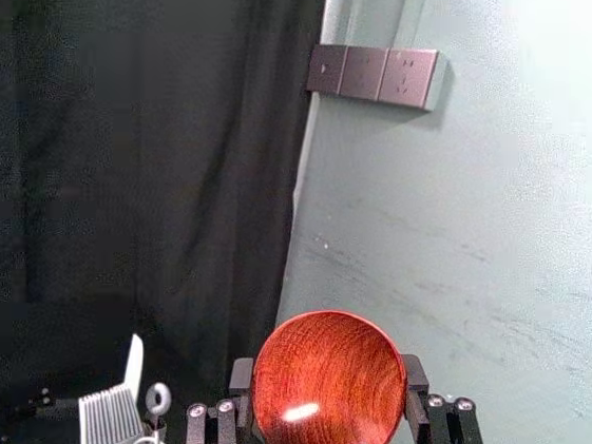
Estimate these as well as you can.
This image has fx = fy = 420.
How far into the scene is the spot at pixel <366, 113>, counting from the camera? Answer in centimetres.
75.9 centimetres

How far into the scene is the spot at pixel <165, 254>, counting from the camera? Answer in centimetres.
83.8 centimetres

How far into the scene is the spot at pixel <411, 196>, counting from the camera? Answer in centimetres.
70.7 centimetres

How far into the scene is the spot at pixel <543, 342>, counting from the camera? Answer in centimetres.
57.7 centimetres

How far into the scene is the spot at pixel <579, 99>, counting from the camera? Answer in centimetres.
52.9 centimetres

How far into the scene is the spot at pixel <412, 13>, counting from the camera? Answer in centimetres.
68.2 centimetres

